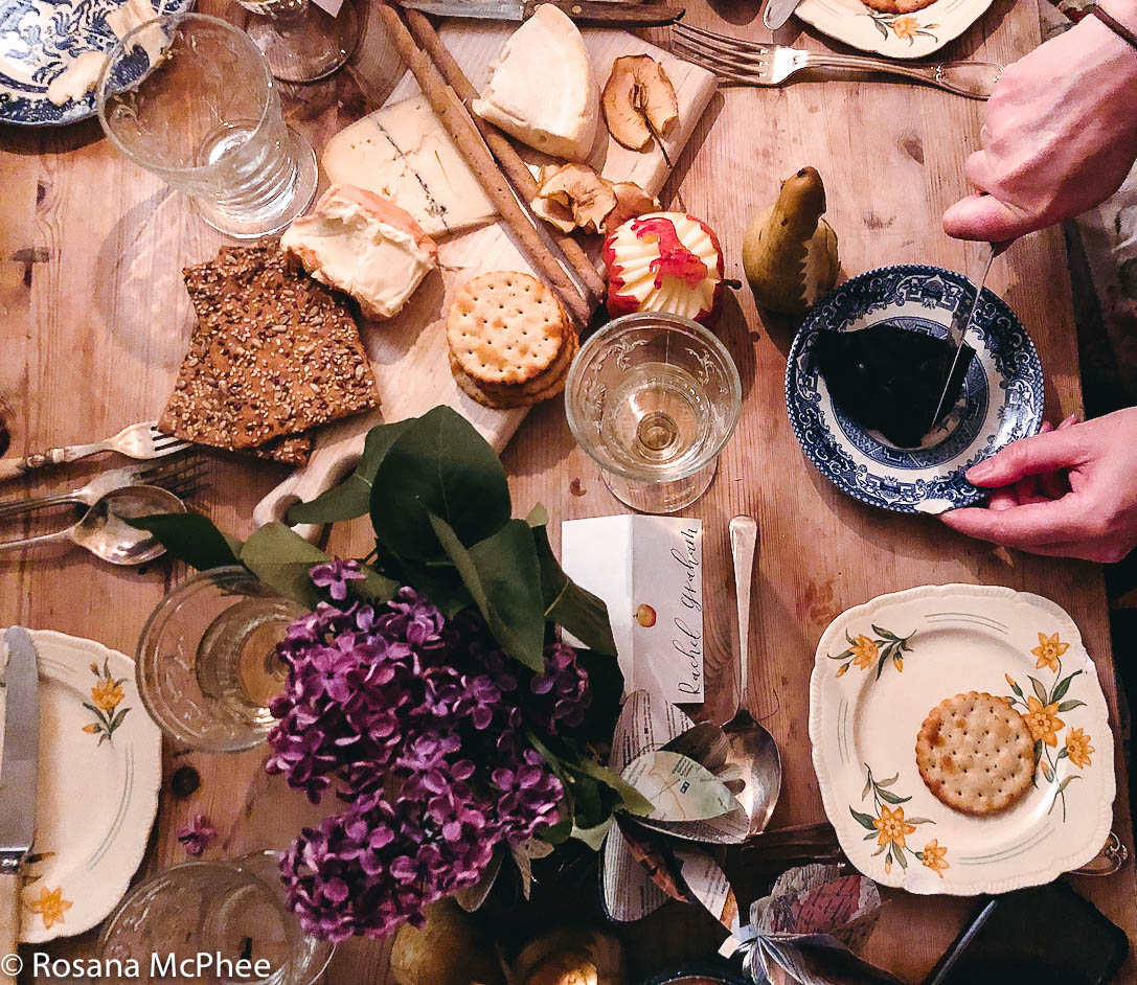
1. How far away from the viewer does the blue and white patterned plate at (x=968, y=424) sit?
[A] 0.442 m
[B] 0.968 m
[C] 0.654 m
C
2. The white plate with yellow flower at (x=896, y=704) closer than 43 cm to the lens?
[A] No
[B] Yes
A
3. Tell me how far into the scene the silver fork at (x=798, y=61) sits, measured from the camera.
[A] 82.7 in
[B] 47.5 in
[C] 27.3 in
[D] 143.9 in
C
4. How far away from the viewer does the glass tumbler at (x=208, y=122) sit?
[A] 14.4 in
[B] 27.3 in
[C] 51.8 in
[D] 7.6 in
B
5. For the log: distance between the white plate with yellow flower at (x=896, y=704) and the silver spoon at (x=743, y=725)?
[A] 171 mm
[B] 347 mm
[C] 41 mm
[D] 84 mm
D
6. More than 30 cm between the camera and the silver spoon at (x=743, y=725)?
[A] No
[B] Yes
B
